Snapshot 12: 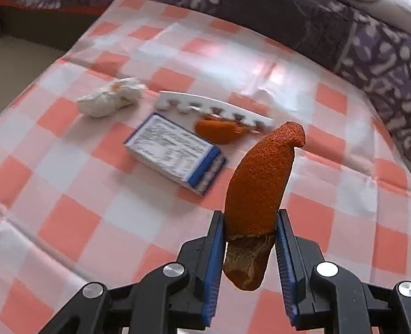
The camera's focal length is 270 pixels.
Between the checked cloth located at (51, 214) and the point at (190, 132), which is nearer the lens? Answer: The checked cloth located at (51, 214).
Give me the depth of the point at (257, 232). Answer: 4.1 in.
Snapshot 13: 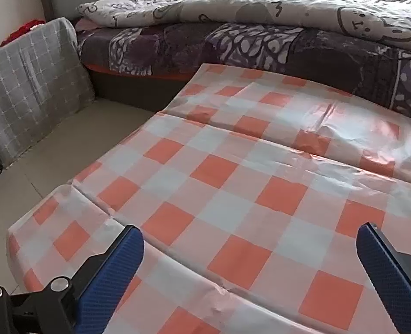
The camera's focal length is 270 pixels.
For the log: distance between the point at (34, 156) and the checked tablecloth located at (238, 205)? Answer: 46.7 in.
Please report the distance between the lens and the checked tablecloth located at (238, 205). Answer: 14.0 in.
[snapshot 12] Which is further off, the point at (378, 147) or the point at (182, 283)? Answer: The point at (378, 147).
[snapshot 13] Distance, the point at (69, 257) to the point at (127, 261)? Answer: 12.1 in.
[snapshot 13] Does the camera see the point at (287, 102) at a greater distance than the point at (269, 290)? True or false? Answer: True.
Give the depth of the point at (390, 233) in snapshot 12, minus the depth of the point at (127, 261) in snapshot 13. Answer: 6.4 in.
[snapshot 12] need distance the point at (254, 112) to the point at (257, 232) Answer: 10.3 in.
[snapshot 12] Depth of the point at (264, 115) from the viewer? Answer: 13.5 in.
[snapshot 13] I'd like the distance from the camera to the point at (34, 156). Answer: 44.4 in.
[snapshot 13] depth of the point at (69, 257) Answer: 13.3 in.
